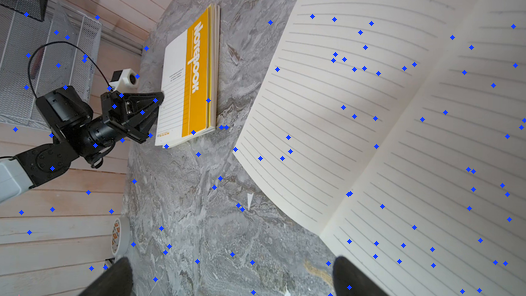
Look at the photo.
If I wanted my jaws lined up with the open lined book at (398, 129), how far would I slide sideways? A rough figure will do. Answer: right by 0.12 metres
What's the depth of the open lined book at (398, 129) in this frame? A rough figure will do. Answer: approx. 0.15 metres
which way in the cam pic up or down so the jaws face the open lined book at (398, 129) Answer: up
